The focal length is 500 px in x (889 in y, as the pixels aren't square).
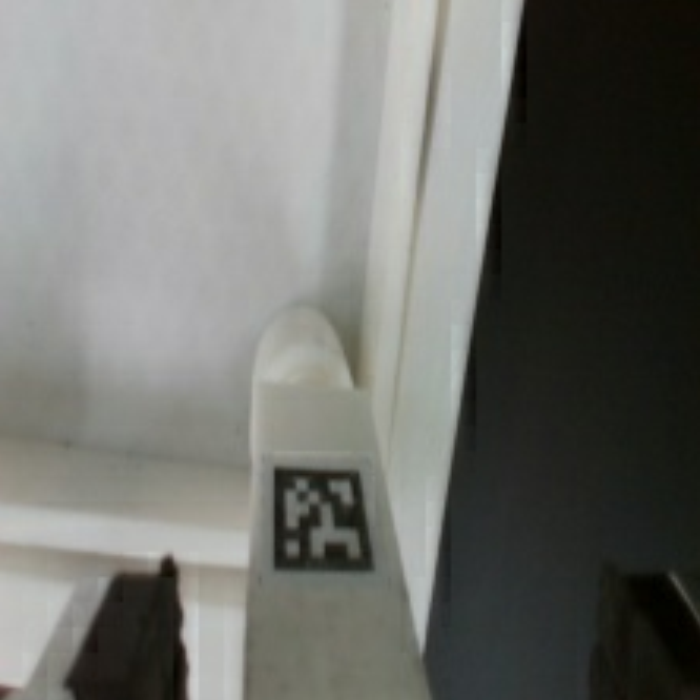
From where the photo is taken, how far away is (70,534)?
14.3 cm

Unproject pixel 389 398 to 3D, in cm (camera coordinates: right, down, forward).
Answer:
(1.2, 0.9, 15.5)

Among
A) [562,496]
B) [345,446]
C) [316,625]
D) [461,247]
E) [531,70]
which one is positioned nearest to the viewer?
[316,625]

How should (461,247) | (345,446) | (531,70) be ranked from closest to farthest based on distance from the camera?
(345,446)
(461,247)
(531,70)

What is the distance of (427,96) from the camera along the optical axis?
5.62 inches

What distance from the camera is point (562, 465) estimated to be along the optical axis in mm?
207

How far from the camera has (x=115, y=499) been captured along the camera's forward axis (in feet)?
0.494

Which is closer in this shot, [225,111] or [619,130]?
[225,111]

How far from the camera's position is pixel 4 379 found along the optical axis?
0.521 feet

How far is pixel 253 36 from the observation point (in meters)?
0.157

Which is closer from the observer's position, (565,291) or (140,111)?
(140,111)

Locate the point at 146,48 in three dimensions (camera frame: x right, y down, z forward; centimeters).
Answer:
(-6.2, -5.1, 15.2)

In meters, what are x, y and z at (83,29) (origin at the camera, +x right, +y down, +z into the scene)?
(-0.079, -0.053, 0.148)

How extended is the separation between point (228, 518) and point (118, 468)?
0.038m

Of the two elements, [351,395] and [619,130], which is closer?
[351,395]

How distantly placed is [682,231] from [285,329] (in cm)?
16.0

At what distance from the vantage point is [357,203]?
0.562ft

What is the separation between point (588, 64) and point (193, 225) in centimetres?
14.2

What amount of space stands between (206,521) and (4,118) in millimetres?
90

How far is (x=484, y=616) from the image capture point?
212 mm

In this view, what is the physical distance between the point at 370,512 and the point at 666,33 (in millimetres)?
159

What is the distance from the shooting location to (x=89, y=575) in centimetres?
14.6

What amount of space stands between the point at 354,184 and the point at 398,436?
0.167 ft
